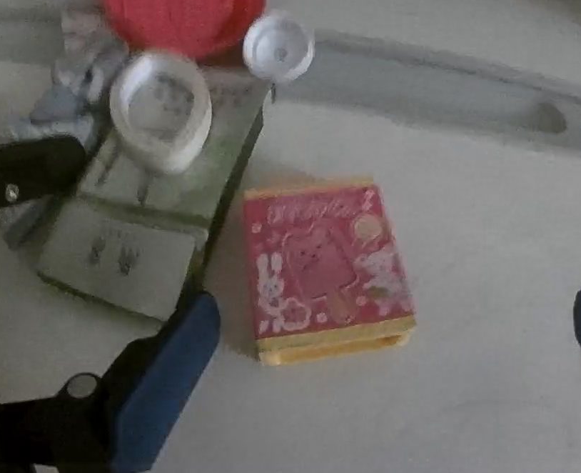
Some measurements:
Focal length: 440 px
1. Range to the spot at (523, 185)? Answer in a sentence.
Seen from the camera, the spot at (523, 185) lies at a depth of 16.6 cm.
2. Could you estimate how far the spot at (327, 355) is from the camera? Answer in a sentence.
From the viewpoint of this photo, the spot at (327, 355) is 13.6 cm away.
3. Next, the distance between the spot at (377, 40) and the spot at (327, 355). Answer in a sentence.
The real-world distance between the spot at (377, 40) and the spot at (327, 355) is approximately 16.6 cm.
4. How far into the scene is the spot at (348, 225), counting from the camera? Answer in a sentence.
The camera sees the spot at (348, 225) at a depth of 13.8 cm.
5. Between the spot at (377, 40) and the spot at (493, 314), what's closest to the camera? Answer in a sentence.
Of the spot at (377, 40) and the spot at (493, 314), the shallower in depth is the spot at (493, 314).
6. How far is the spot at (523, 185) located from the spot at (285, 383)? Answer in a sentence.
The straight-line distance between the spot at (523, 185) and the spot at (285, 383) is 12.5 cm.
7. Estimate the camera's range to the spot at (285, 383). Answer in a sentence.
The spot at (285, 383) has a depth from the camera of 13.6 cm.
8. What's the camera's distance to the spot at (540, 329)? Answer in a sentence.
Seen from the camera, the spot at (540, 329) lies at a depth of 13.6 cm.
